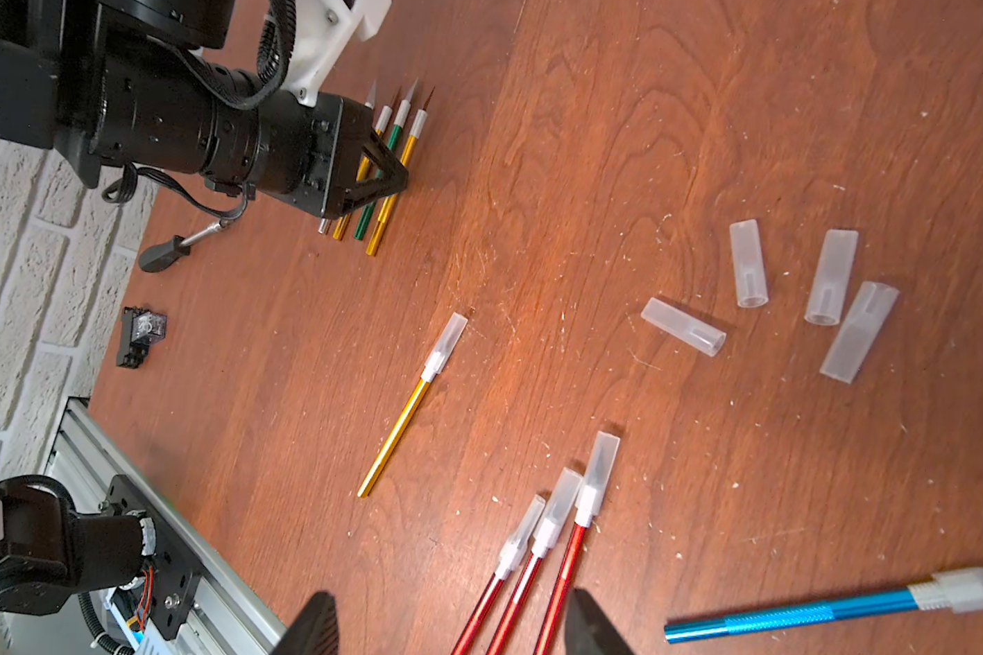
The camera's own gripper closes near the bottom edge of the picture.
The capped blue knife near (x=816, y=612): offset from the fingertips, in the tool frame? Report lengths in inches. 5.9 right, 3.4 down, 2.6 forward
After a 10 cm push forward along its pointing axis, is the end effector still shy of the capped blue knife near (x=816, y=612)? No.
